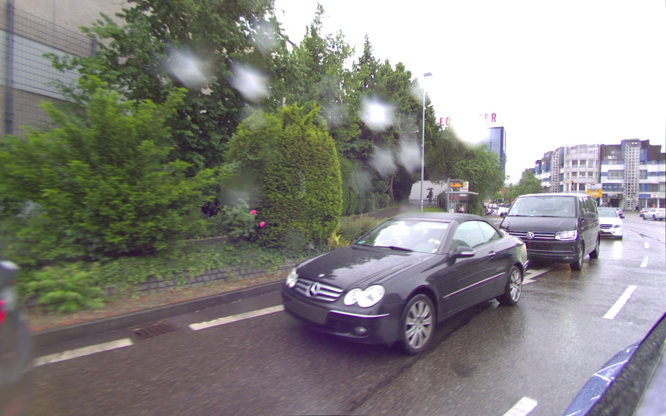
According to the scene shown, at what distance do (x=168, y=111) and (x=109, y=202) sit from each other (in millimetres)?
1725

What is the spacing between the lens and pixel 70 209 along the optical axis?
5140mm

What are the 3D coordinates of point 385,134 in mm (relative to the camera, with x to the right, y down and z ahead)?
(4590, -5385, 27572)

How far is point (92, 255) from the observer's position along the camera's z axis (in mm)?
5332

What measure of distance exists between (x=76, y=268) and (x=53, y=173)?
1470mm

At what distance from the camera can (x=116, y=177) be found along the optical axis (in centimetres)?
562

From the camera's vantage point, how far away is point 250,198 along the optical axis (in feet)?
24.1

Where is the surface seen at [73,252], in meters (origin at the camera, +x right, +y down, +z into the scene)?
(-3.71, 0.68, 4.99)

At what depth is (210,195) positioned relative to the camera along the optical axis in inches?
255

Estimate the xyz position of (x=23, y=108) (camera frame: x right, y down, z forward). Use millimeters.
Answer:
(-9804, -2956, 11068)

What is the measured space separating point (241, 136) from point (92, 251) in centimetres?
365

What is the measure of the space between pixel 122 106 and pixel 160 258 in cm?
259

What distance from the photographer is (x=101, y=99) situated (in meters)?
5.09

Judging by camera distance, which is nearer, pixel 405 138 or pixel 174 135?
pixel 174 135

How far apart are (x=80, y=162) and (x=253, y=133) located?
123 inches

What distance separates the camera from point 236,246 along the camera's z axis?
702 cm

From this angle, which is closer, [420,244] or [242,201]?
[420,244]

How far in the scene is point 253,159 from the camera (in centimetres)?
724

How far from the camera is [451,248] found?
501cm

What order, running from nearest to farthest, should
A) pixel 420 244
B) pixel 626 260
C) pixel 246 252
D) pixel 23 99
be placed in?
pixel 420 244 → pixel 246 252 → pixel 626 260 → pixel 23 99

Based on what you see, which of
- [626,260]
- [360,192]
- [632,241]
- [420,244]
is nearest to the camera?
[420,244]

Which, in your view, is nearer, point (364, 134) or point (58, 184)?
point (58, 184)

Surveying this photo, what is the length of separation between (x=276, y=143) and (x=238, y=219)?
5.82 feet
